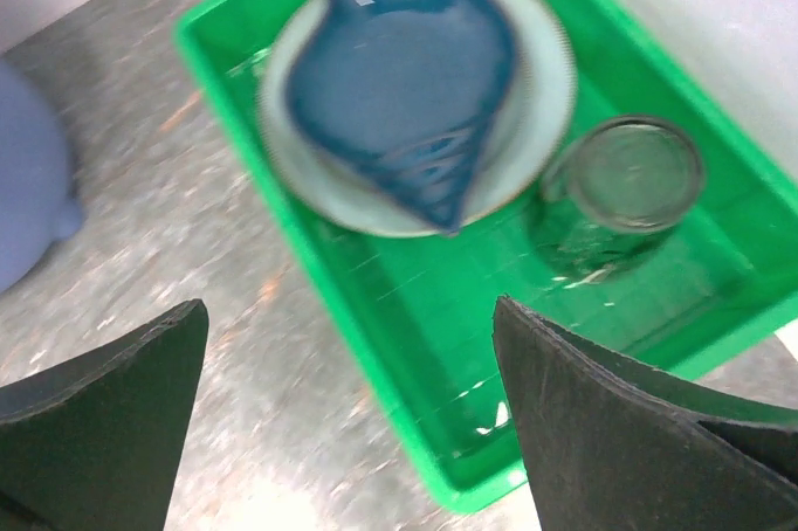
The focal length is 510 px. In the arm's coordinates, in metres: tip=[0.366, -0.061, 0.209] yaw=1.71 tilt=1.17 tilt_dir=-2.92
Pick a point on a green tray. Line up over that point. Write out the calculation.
Green tray: pixel (750, 267)
Spot straight below the gripper: (408, 355)
Gap right in the image ≈ 0.211 m
Gap up in the image ≈ 0.049 m
Image right, in the arm's axes = (cos(yaw), sin(yaw)) = (cos(1.71), sin(1.71)) = (-0.139, 0.990)
Image up, in the arm's axes = (-sin(yaw), cos(yaw)) = (-0.990, -0.139)
Move = gap right · image right + gap up · image up = 0.211 · (-0.139, 0.990) + 0.049 · (-0.990, -0.139) = (-0.078, 0.202) m
Goal = tip + move = (0.366, -0.061) + (-0.078, 0.202) = (0.288, 0.141) m
Distance to move = √((-0.078)² + 0.202²) = 0.217 m
Lined up before moving (within 0.02 m)? 0.217 ≥ 0.02, so no
